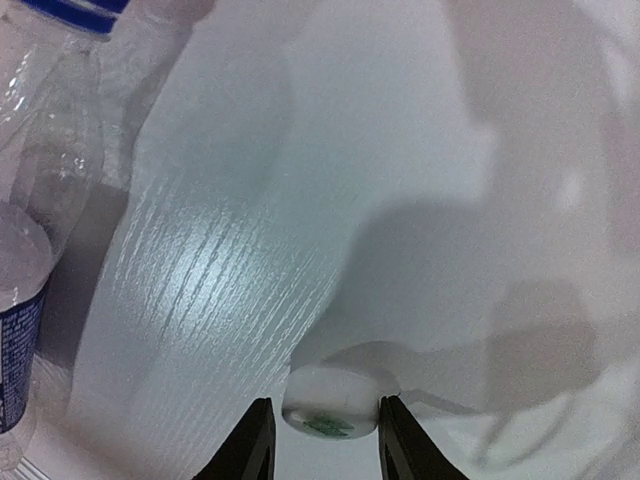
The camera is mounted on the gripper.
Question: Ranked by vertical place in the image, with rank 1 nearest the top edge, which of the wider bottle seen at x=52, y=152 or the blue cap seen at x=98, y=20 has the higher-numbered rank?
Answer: The wider bottle.

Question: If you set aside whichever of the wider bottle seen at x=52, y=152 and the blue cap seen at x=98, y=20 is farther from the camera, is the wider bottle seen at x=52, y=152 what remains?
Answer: No.

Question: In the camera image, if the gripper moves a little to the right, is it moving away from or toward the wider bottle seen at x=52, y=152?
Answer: Away from.

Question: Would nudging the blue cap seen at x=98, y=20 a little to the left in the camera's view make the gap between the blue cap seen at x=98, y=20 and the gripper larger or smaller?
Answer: Larger.

